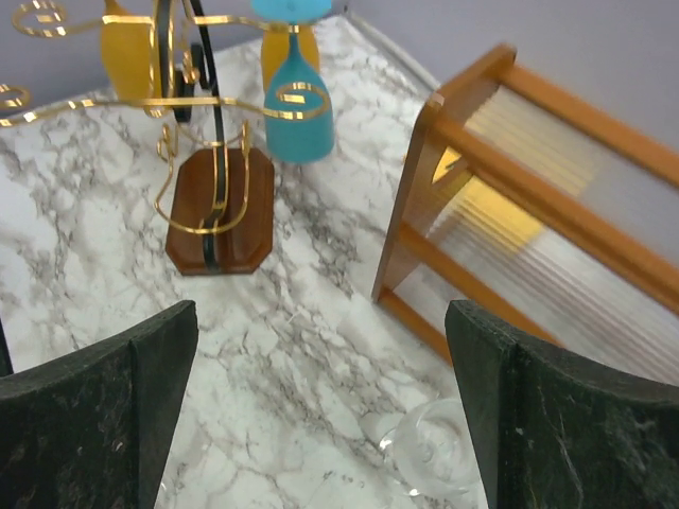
The spot at column 294, row 41 is it farther from camera than the spot at column 603, row 173? Write 1 for yes and 0 for no. -> 1
Could you estimate how much farther the spot at column 204, row 116 is from the camera than the spot at column 660, row 258 in metres? -> Roughly 0.451 meters.
Taking the spot at column 597, row 172 as the closer one, how much farther is the spot at column 378, row 392 in metres? -> Roughly 0.180 meters.
